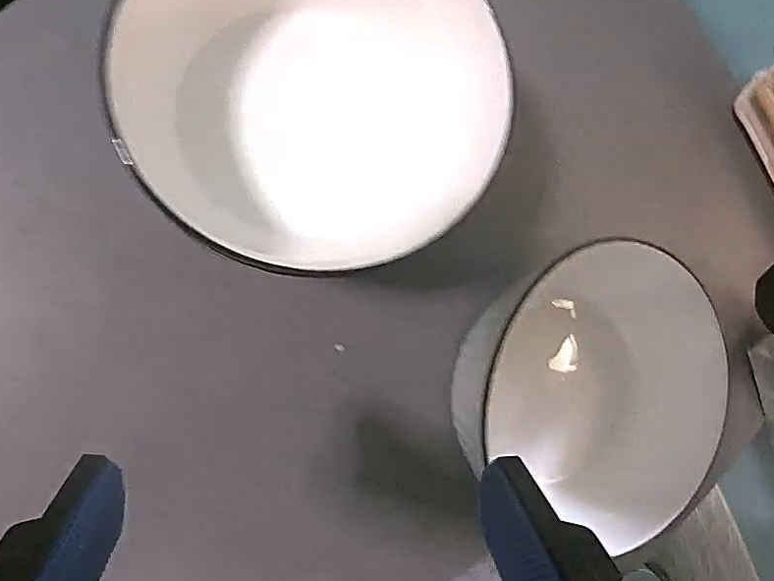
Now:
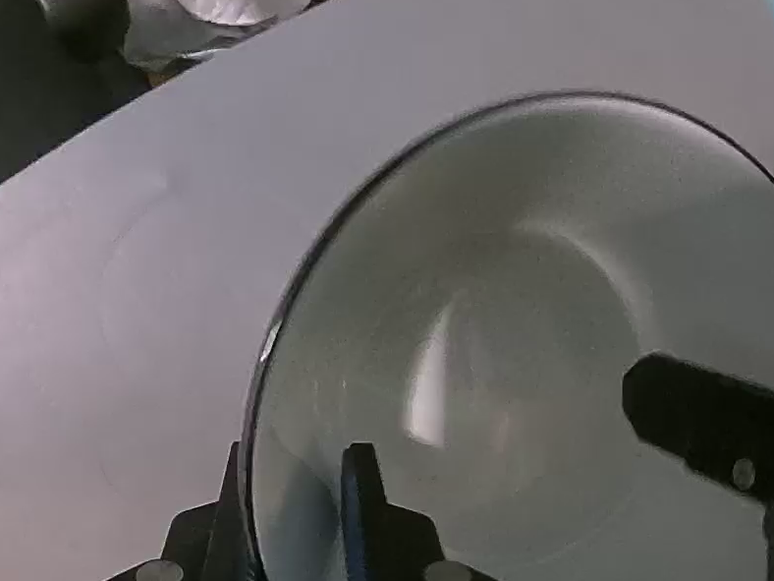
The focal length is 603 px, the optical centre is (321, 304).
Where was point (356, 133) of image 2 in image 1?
out of view
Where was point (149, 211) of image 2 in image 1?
[46, 61]
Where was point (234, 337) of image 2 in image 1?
[114, 144]
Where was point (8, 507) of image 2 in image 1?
out of view
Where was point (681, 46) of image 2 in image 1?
out of view
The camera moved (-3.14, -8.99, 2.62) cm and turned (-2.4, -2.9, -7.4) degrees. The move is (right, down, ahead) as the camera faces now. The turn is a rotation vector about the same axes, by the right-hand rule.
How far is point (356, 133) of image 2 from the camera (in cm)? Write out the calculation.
Same point in image 1: out of view, so can't triangulate
Depth by eye ≈ 19.0 cm
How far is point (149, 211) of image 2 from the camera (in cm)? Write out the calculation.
Same point in image 1: (46, 61)
Lens distortion: too large to triangulate
Depth by eye ≈ 18.5 cm
